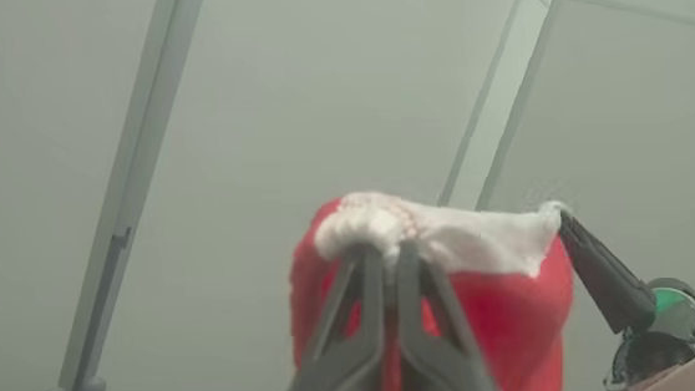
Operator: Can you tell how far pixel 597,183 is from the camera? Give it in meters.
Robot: 1.011 meters
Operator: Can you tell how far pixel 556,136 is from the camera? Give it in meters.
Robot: 1.050 meters
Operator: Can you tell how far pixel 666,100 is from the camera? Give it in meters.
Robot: 0.973 meters
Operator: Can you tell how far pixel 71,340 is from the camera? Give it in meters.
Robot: 0.830 meters
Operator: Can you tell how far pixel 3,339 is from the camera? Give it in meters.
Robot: 0.804 meters
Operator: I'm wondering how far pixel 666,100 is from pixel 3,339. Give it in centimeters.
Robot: 103.4 centimeters
